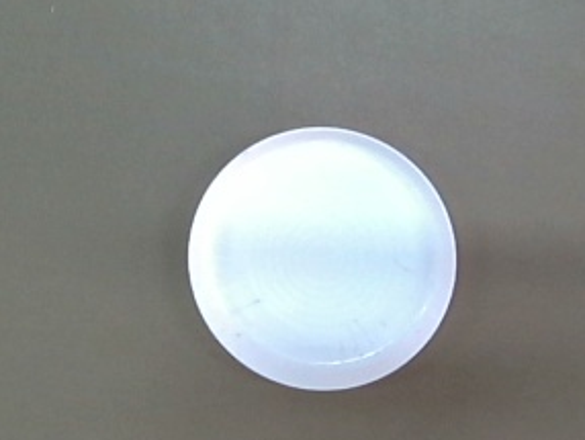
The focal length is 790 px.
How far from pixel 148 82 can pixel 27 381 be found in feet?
0.78

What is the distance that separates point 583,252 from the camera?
545mm

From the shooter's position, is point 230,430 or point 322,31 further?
point 230,430

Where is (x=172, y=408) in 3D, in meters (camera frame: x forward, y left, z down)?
(0.596, 0.087, 0.140)

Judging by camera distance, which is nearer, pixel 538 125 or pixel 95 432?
pixel 538 125

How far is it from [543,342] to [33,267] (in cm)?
37.2

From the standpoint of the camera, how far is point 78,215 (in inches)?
23.07

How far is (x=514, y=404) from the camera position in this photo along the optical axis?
1.851 feet

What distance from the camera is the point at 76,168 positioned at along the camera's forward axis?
22.91 inches

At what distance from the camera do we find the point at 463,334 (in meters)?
0.56

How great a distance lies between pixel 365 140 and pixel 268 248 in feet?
0.34

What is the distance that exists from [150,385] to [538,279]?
0.967ft

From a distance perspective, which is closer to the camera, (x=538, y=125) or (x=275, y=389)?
(x=538, y=125)

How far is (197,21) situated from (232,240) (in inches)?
5.97

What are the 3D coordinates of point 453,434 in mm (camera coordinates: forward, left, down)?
(573, -119, 160)

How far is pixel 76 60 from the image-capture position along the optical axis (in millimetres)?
572

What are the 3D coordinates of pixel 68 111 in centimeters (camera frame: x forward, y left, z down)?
(57.7, 15.3, -7.4)

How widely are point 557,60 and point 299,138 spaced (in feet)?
0.61

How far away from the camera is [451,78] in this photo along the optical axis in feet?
1.78

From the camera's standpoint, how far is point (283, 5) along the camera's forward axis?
0.55 meters

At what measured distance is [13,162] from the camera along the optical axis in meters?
0.59
